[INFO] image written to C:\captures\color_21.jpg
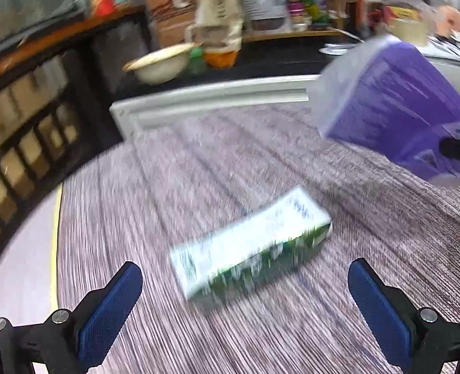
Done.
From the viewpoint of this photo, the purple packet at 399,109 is 13 cm away.
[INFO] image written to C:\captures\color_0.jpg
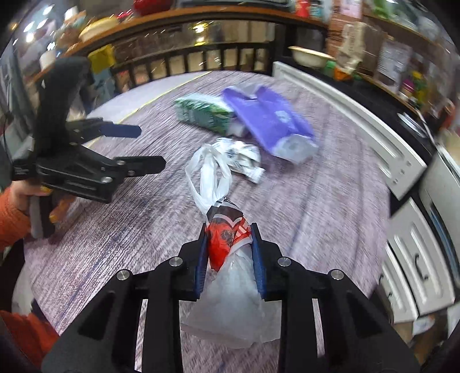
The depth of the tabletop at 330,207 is 19 cm.
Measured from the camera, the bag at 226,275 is 8 cm away.
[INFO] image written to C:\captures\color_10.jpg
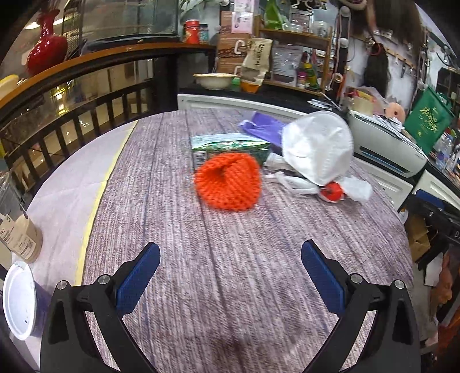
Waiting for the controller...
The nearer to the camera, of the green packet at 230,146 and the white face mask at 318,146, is the white face mask.
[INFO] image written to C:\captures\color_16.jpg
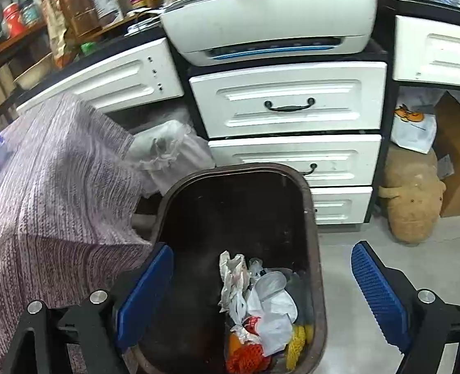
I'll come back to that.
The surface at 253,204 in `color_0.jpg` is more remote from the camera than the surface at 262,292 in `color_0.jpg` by 13 cm.
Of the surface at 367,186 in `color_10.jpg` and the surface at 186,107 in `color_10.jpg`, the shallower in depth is the surface at 367,186 in `color_10.jpg`.
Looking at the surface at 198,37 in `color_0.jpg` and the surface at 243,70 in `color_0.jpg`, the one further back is the surface at 243,70 in `color_0.jpg`.
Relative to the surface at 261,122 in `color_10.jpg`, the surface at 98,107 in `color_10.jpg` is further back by 52 cm.
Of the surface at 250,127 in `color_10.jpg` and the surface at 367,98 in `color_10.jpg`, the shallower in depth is the surface at 250,127 in `color_10.jpg`.
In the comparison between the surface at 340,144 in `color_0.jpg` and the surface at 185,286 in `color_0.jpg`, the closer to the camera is the surface at 185,286 in `color_0.jpg`.
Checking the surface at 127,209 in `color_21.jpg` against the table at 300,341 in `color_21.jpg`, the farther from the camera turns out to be the surface at 127,209 in `color_21.jpg`.
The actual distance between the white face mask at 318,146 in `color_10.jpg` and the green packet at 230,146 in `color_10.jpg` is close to 13 cm.
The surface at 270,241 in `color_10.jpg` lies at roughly 19 cm from the camera.
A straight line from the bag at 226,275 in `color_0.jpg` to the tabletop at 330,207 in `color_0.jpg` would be 16 cm long.
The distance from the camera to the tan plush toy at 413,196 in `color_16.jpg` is 59 cm.
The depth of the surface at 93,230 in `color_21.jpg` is 30 cm.
